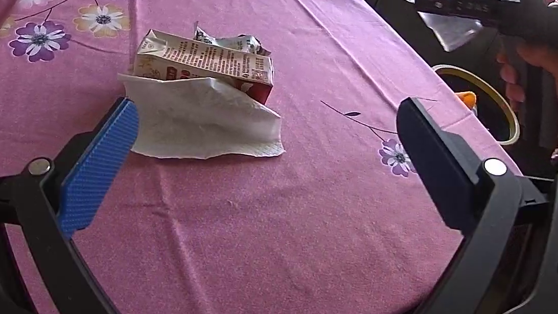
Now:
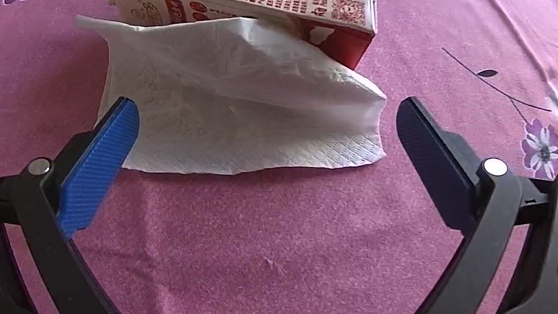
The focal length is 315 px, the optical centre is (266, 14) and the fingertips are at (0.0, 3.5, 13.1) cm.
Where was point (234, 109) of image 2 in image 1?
[201, 127]
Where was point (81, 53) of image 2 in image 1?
[103, 99]
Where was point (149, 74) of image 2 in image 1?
[153, 109]
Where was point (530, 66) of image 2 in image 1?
[388, 109]
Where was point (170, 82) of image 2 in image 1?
[165, 115]
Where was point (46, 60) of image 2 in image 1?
[77, 102]
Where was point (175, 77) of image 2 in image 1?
[169, 111]
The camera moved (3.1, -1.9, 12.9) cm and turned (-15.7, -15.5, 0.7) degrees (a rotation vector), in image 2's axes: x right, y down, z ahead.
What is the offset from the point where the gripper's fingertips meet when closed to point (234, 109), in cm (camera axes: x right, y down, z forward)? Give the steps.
Same point in image 1: (201, 127)
Lens distortion: too large to triangulate
Depth by eye ≈ 13.4 cm
Right of the camera ≈ -1.4 cm
Down from the camera ≈ 4.2 cm
From the fingertips = (right, down, depth) - fingertips = (-1.4, 4.2, 13.4) - (0.0, 3.5, 13.1) = (-1.4, 0.7, 0.3) cm
Between the fingers? yes
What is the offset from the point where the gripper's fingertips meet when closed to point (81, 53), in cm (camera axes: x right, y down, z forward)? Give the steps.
Same point in image 1: (103, 99)
Lens distortion: large, but it has little effect on this depth
With the camera's turn undone = (103, 99) rotated by (15.7, 15.5, -0.7) degrees = (204, 8)
Disparity in x = 204 - 81 = 123 px
Pixels from centre = 204 - 266 = -62 px
Depth = (focal length × move right - pixels from centre × move ahead) / disparity = (315 × 3.1 - (-62) × 12.9) / 123 = (976.5 - (-799.8)) / 123 = 1776.3 / 123 = 14.4 cm
Right of the camera ≈ -9.7 cm
Down from the camera ≈ 2.1 cm
From the fingertips = (right, down, depth) - fingertips = (-9.7, 2.1, 14.4) - (0.0, 3.5, 13.1) = (-9.7, -1.4, 1.3) cm
Between the fingers? no
